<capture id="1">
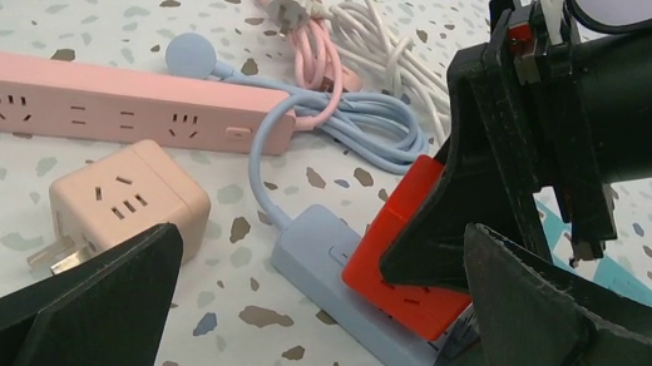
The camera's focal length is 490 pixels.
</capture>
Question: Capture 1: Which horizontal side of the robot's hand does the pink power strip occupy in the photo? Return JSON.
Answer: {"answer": "left"}

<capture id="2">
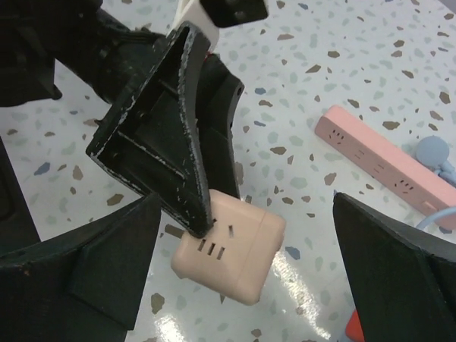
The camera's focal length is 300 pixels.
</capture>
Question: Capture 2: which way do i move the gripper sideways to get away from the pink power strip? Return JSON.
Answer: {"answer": "left"}

